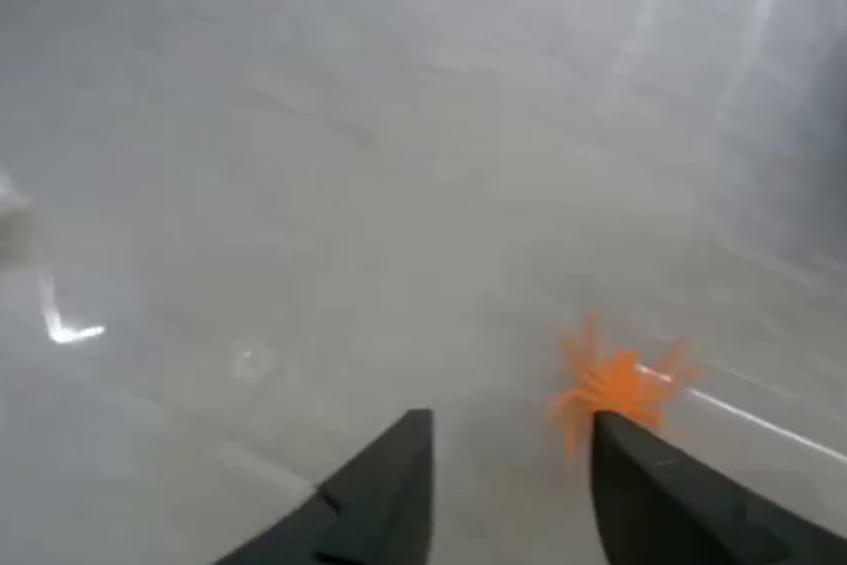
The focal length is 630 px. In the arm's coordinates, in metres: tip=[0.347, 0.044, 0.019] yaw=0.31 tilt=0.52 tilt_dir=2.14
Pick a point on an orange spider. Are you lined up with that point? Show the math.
Orange spider: pixel (617, 385)
Going straight down, the gripper lands at: (535, 444)
Error right in the image ~ 0.019 m
Error up in the image ~ 0.013 m
Image right, in the arm's axes = (cos(yaw), sin(yaw)) = (cos(0.31), sin(0.31)) = (0.952, 0.305)
Image up, in the arm's axes = (-sin(yaw), cos(yaw)) = (-0.305, 0.952)
Move = error right * image right + error up * image up = 0.019 * (0.952, 0.305) + 0.013 * (-0.305, 0.952) = (0.014, 0.018) m
New position = tip + move = (0.347, 0.044) + (0.014, 0.018) = (0.361, 0.062) m
Distance to move = sqrt(0.014**2 + 0.018**2) = 0.023 m
Lined up (within 0.02 m)? 0.023 >= 0.02, so no
